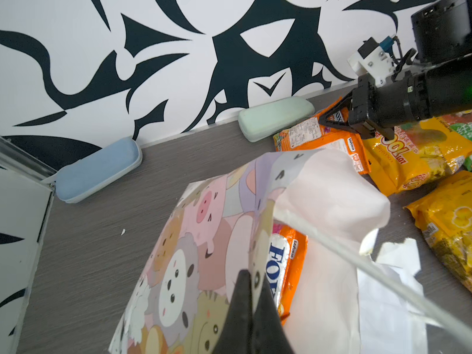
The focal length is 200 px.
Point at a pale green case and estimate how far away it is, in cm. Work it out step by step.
Location: (263, 119)
Edges: (240, 129), (308, 101)
Span in the image = sqrt((308 - 240)^2 + (129 - 101)^2) = 74 px
Real span ≈ 17.1 cm
Depth = focal length * real span / span in the image = 200 * 17.1 / 74 = 46.2 cm
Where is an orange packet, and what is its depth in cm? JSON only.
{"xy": [308, 135], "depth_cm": 38.0}
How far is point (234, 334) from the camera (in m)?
0.060
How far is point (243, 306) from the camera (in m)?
0.070
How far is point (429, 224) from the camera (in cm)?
30.5
